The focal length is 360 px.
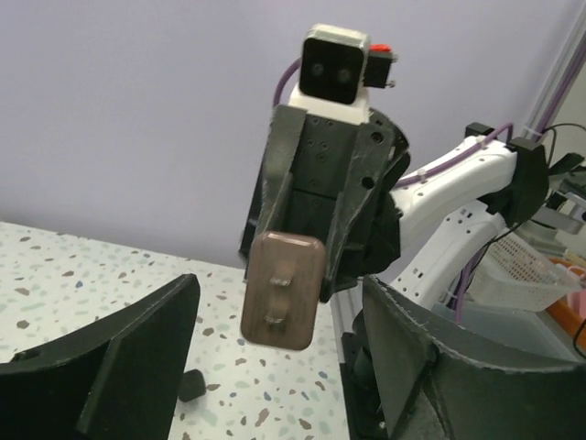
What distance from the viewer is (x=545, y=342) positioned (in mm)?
821

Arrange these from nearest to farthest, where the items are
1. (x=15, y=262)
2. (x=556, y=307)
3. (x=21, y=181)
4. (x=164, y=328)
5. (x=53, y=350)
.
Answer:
1. (x=53, y=350)
2. (x=164, y=328)
3. (x=15, y=262)
4. (x=21, y=181)
5. (x=556, y=307)

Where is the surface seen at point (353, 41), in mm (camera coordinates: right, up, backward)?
(35, 114, -223)

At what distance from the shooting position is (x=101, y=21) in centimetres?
61.8

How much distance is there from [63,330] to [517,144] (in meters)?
0.669

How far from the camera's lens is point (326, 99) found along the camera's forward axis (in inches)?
9.50

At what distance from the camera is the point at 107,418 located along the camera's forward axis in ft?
0.249

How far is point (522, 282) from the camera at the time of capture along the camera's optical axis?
0.815 metres

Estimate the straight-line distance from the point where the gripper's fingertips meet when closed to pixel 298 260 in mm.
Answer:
27

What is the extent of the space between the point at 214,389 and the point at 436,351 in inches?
19.84

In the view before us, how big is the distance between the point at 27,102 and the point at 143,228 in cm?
32.0

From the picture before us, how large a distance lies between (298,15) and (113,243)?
584 mm

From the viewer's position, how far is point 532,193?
43.6cm

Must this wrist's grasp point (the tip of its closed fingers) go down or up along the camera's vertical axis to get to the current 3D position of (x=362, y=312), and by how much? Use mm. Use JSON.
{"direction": "down", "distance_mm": 110}

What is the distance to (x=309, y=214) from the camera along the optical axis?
188 mm

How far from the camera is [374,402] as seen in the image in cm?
53.8

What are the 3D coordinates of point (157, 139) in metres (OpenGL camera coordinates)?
(-0.282, 0.165, -0.706)

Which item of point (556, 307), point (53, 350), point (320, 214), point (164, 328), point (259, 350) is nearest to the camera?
point (53, 350)

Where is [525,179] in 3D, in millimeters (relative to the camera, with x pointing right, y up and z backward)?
(266, 51, -416)

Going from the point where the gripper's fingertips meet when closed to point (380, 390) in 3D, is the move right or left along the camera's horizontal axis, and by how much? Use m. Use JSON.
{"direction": "right", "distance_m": 0.036}

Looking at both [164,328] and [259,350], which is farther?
[259,350]

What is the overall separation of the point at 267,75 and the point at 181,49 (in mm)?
160

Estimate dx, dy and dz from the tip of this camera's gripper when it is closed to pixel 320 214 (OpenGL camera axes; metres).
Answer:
(0.020, 0.029, -0.041)

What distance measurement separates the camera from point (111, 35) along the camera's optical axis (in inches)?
24.68

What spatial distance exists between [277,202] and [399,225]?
0.206 meters

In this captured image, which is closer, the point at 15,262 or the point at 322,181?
the point at 322,181

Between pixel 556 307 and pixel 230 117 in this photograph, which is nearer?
pixel 230 117
